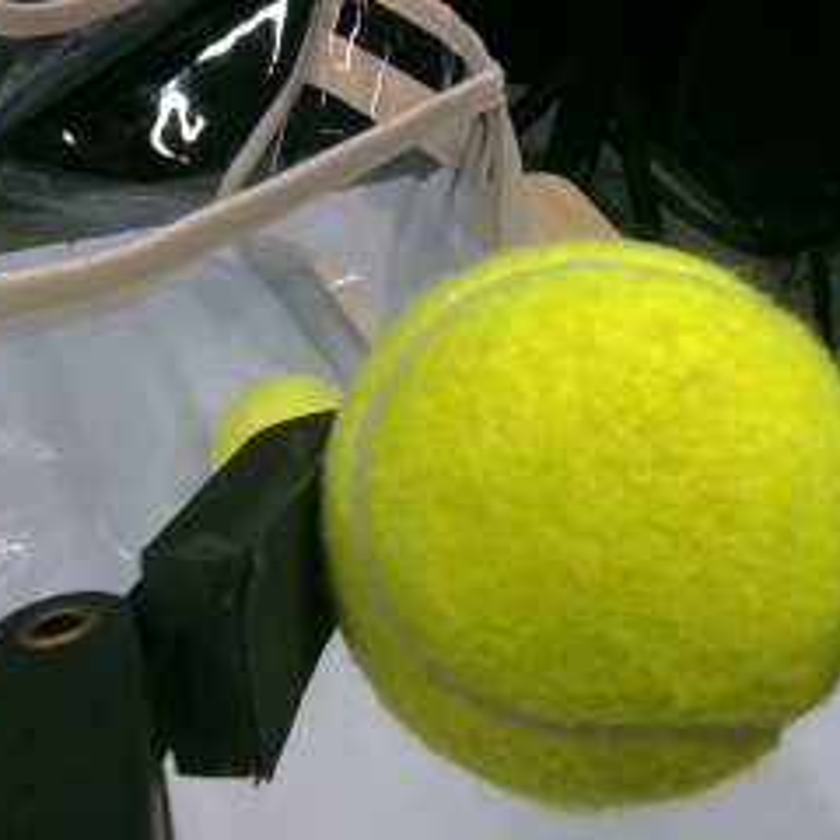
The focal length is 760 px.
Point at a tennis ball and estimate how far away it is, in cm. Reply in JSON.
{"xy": [596, 526], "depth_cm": 7.0}
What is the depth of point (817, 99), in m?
1.384
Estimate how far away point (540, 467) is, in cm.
7.1
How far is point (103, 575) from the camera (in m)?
0.314
